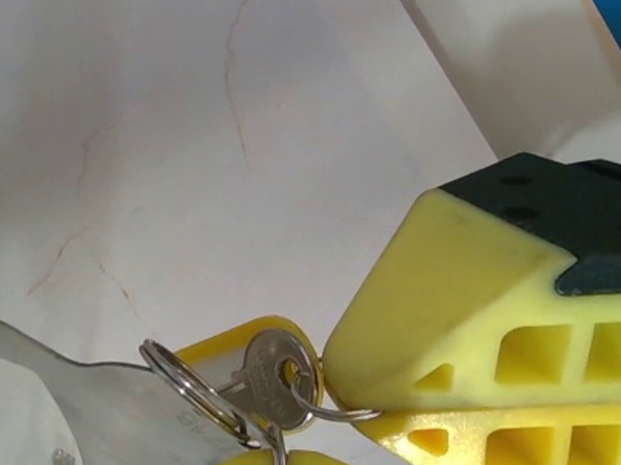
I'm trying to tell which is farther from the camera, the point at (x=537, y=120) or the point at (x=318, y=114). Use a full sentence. When the point at (x=537, y=120) and the point at (x=318, y=114) are compared by camera distance, the farther is the point at (x=537, y=120).
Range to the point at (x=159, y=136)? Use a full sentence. In camera coordinates, the point at (x=159, y=136) has a depth of 0.324 m.
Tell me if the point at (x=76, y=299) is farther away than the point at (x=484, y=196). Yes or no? Yes.
